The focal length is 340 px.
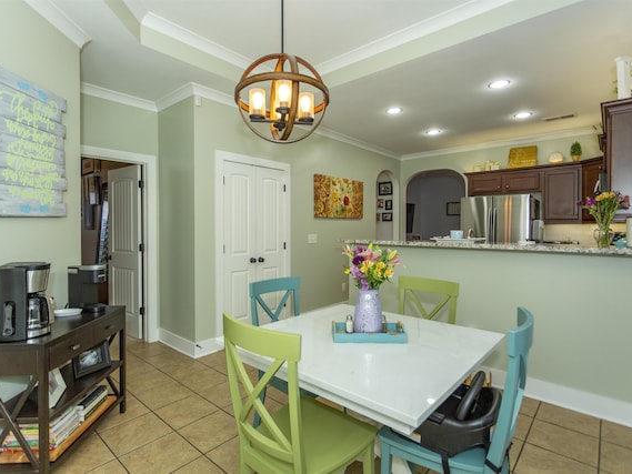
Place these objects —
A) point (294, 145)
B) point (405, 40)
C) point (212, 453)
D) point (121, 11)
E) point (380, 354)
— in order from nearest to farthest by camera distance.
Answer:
1. point (380, 354)
2. point (212, 453)
3. point (121, 11)
4. point (405, 40)
5. point (294, 145)

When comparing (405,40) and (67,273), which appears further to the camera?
(405,40)

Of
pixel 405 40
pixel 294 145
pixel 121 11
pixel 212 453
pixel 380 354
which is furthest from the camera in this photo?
pixel 294 145

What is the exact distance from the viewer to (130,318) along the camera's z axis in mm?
3947

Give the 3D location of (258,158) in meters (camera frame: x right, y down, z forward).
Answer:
(-0.67, -0.91, 3.90)

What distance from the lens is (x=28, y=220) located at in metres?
2.01

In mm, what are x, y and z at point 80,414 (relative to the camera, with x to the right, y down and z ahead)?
(-1394, 1052, 1994)

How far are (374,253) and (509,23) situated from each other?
194cm

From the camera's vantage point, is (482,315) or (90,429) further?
(482,315)

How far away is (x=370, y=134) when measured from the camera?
506cm

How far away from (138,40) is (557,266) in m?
3.54

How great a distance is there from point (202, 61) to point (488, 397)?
321 cm

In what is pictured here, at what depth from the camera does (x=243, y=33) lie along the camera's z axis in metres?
2.80

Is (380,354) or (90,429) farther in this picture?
(90,429)

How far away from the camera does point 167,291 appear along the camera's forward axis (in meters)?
3.74

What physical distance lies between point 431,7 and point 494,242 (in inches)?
148

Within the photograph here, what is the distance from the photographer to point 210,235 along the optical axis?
136 inches

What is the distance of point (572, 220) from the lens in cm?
469

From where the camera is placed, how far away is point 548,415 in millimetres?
2327

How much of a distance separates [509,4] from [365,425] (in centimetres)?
276

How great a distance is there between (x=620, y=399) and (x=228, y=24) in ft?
12.8

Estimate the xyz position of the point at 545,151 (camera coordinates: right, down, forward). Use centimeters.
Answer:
(347, -129, 514)

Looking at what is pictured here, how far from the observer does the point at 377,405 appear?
1.10 metres
